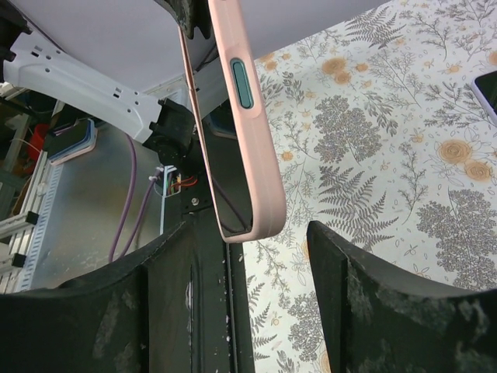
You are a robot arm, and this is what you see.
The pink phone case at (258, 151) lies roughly 59 millimetres from the fingertips.
